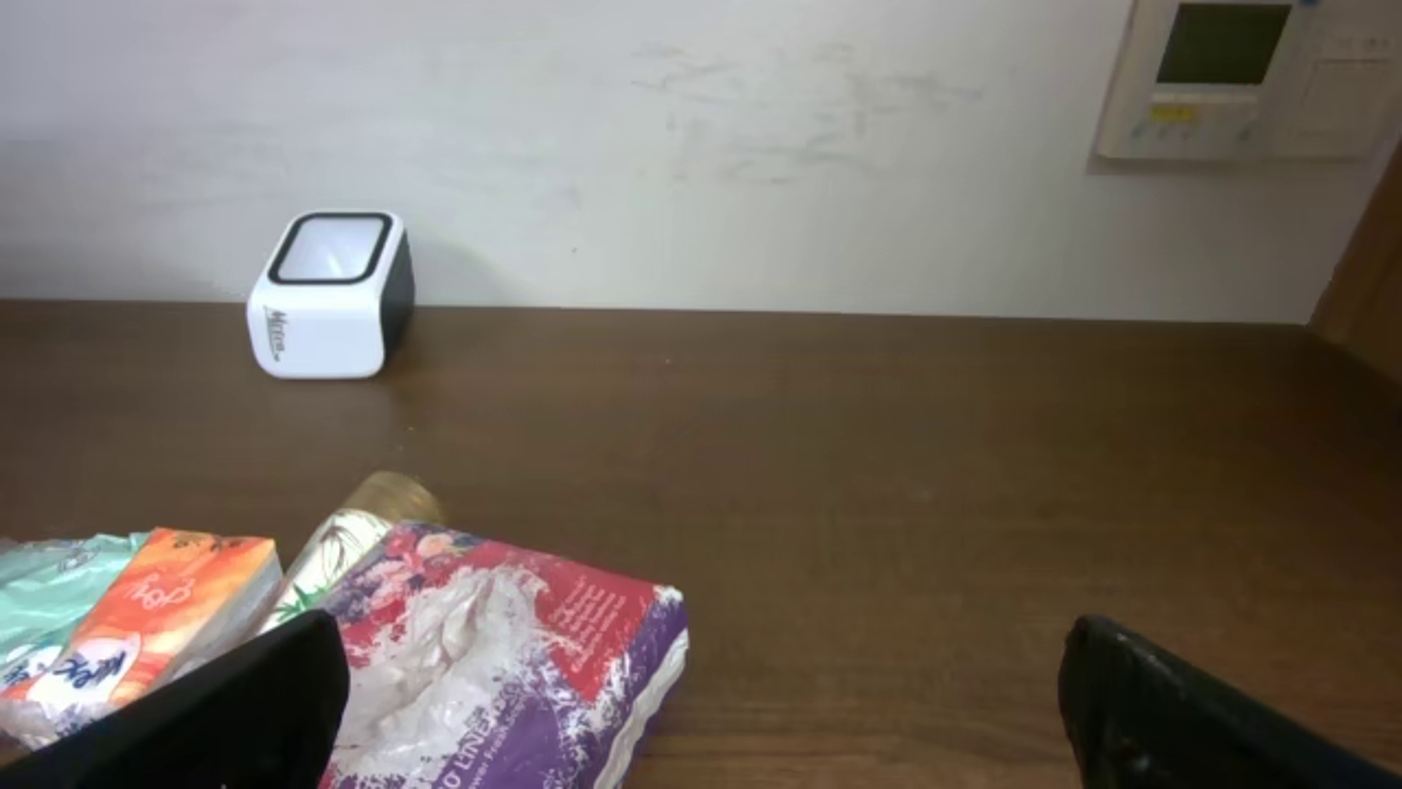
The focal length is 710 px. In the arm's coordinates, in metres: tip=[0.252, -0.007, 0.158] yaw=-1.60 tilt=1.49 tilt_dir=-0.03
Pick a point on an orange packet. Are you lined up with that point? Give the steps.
Orange packet: at (198, 577)
Going straight down, the gripper lands: below the image
Gap right in the image ≈ -0.181 m
Gap up in the image ≈ 0.124 m
Image right, in the arm's axes = (cos(yaw), sin(yaw)) = (cos(-1.60), sin(-1.60)) = (-0.029, -1.000)
Image up, in the arm's axes = (-sin(yaw), cos(yaw)) = (1.000, -0.029)
Move = gap right · image right + gap up · image up = -0.181 · (-0.029, -1.000) + 0.124 · (1.000, -0.029) = (0.129, 0.177) m
New position = tip + move = (0.252, -0.007) + (0.129, 0.177) = (0.381, 0.170) m
Distance to move = √(0.129² + 0.177²) = 0.219 m
Lined up (within 0.02 m)? 0.219 ≥ 0.02, so no
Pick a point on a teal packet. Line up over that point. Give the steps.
Teal packet: at (60, 573)
Going straight down, the gripper lands: below the image
Gap right in the image ≈ -0.251 m
Gap up in the image ≈ 0.141 m
Image right, in the arm's axes = (cos(yaw), sin(yaw)) = (cos(-1.60), sin(-1.60)) = (-0.029, -1.000)
Image up, in the arm's axes = (-sin(yaw), cos(yaw)) = (1.000, -0.029)
Move = gap right · image right + gap up · image up = -0.251 · (-0.029, -1.000) + 0.141 · (1.000, -0.029) = (0.148, 0.247) m
New position = tip + move = (0.252, -0.007) + (0.148, 0.247) = (0.400, 0.240) m
Distance to move = √(0.148² + 0.247²) = 0.288 m
Lined up to begin with (within 0.02 m)? 0.288 ≥ 0.02, so no
